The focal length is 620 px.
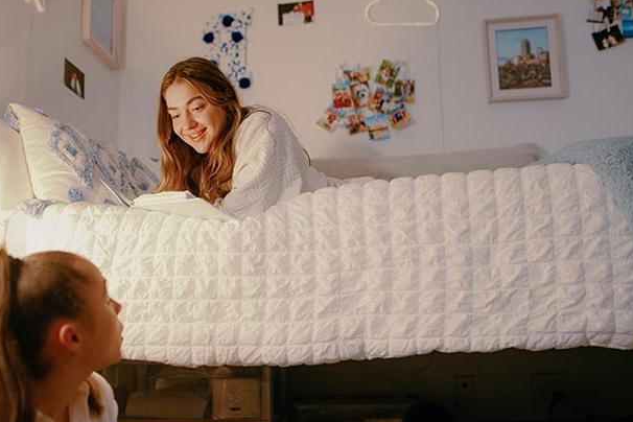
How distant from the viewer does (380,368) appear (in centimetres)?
200

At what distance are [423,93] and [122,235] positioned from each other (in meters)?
1.45

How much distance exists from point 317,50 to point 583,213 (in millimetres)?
1511

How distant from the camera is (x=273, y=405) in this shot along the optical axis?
1.52 m

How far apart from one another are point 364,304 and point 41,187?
851 millimetres

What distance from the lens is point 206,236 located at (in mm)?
1188

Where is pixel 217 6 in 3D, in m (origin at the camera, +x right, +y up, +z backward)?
(-0.39, 0.80, -2.48)

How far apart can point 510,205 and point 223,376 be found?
2.58ft

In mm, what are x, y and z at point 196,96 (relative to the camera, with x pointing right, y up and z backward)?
(-306, 291, -1601)

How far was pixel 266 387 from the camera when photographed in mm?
1463

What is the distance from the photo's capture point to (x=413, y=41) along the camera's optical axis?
238 centimetres

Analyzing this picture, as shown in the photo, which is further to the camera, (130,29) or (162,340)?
(130,29)

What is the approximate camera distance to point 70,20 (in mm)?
2111

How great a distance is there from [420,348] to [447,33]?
160 cm

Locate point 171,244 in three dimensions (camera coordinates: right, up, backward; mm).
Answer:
(-279, -66, -1193)

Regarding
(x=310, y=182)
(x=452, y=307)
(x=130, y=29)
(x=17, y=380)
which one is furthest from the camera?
(x=130, y=29)

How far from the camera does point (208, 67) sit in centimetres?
165

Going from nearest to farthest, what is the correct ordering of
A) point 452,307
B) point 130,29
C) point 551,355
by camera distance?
point 452,307
point 551,355
point 130,29

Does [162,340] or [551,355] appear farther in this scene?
[551,355]

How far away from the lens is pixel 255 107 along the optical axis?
1.62 metres

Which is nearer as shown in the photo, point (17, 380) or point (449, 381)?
point (17, 380)

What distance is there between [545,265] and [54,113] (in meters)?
1.54

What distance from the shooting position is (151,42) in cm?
250
